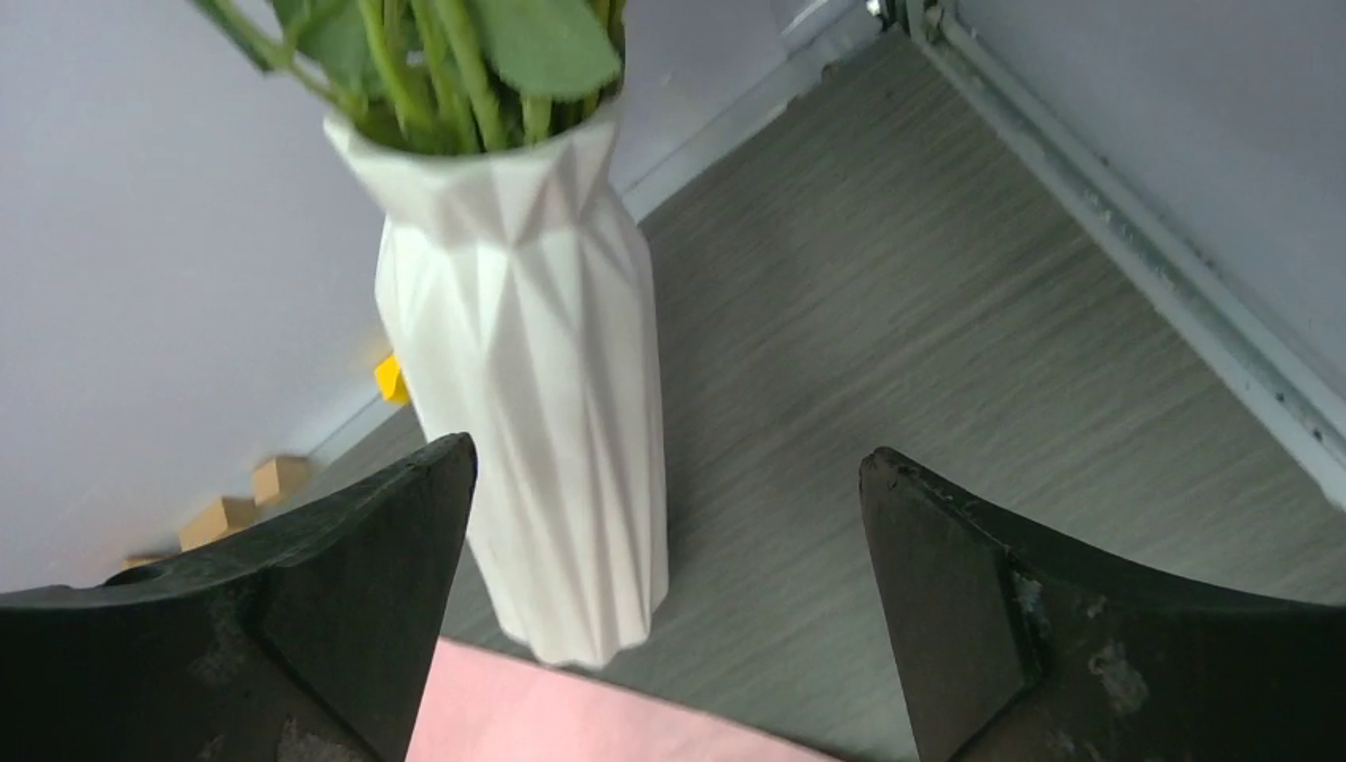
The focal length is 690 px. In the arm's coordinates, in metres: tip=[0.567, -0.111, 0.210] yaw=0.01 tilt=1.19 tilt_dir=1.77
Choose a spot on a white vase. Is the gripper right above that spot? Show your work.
White vase: at (511, 284)
Spot straight below the gripper: (842, 519)
Error right in the image ≈ -0.035 m
Error up in the image ≈ 0.042 m
Image right, in the arm's axes = (cos(yaw), sin(yaw)) = (cos(0.01), sin(0.01)) = (1.000, 0.010)
Image up, in the arm's axes = (-sin(yaw), cos(yaw)) = (-0.010, 1.000)
Move = error right × image right + error up × image up = -0.035 × (1.000, 0.010) + 0.042 × (-0.010, 1.000) = (-0.035, 0.042) m
New position = tip + move = (0.567, -0.111) + (-0.035, 0.042) = (0.532, -0.069) m
Length of the move = √((-0.035)² + 0.042²) = 0.055 m
Lined up (within 0.02 m)? 0.055 ≥ 0.02, so no
